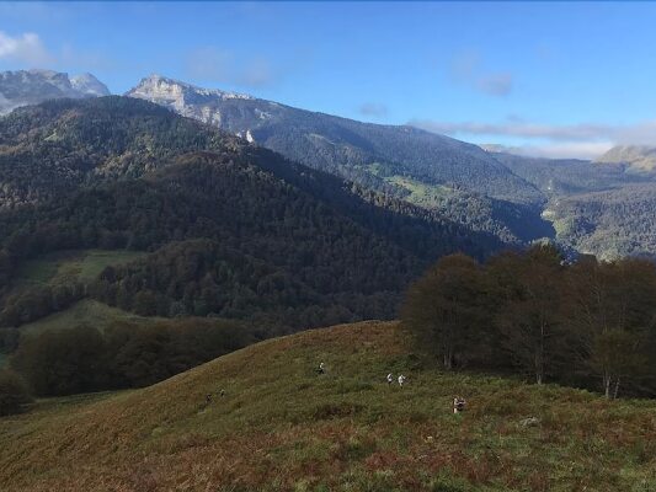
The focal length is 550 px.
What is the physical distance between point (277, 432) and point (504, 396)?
43.9 feet

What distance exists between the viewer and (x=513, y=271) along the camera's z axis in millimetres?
44969

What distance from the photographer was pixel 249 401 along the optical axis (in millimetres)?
38523

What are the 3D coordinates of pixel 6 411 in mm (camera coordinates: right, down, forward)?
(-41958, 21658, 72115)

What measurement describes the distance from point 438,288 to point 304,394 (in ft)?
44.6

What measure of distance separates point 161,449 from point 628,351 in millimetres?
29225

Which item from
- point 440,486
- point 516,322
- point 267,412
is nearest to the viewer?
point 440,486

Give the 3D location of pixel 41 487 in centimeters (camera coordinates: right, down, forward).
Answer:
(-1525, 1288, 2934)

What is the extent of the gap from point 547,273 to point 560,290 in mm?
2409

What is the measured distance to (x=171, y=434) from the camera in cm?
3482

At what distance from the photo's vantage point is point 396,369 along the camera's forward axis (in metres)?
42.2

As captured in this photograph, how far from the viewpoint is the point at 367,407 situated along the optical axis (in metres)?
30.7

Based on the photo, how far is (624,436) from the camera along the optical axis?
23010 mm

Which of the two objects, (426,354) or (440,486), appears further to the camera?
(426,354)

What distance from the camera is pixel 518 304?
40542 millimetres

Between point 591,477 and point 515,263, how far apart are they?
96.1ft

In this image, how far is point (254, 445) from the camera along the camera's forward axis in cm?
2500

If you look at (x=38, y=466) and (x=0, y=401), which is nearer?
(x=38, y=466)

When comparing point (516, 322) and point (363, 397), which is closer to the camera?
point (363, 397)

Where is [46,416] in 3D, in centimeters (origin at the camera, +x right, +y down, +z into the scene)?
(-3189, 1932, 6242)

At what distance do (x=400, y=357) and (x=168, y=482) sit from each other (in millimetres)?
26059

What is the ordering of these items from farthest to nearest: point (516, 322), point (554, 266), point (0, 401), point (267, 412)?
point (0, 401)
point (554, 266)
point (516, 322)
point (267, 412)

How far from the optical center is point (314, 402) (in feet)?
108
